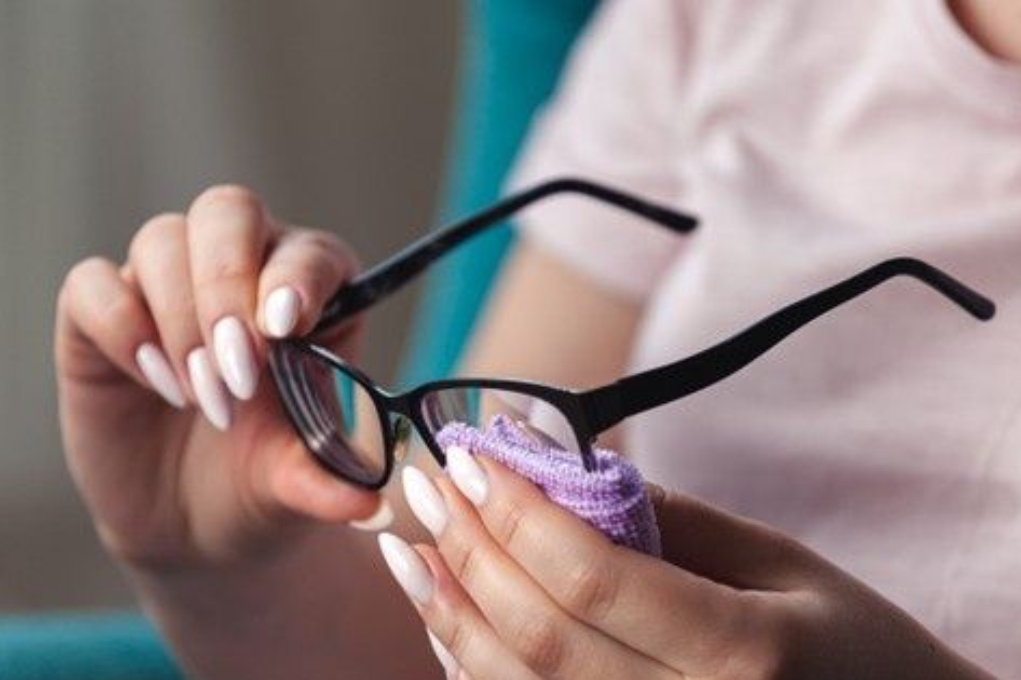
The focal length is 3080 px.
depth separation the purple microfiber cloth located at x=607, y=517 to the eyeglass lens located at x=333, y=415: 6.7 inches.
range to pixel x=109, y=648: 40.1 inches.
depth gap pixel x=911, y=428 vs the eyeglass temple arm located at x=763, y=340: 7.1 inches.
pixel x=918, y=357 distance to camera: 34.9 inches.
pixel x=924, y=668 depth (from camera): 27.5 inches.
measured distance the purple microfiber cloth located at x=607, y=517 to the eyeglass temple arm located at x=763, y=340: 2.4 inches.
